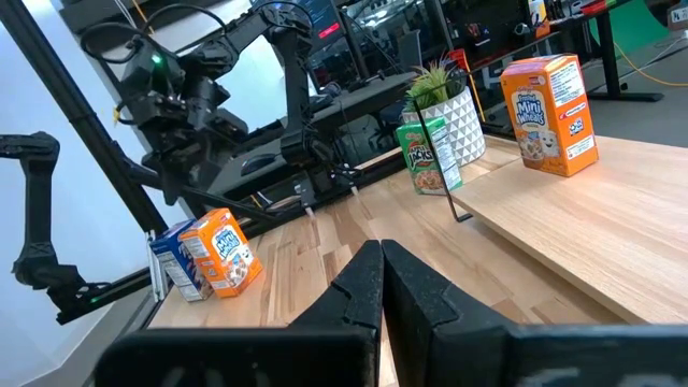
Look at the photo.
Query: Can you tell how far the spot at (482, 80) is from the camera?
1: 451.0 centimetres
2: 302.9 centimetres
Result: 2
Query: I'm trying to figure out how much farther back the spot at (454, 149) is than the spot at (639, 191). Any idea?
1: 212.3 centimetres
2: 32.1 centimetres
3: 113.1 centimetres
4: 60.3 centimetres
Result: 2
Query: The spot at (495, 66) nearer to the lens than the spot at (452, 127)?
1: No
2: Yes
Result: 1
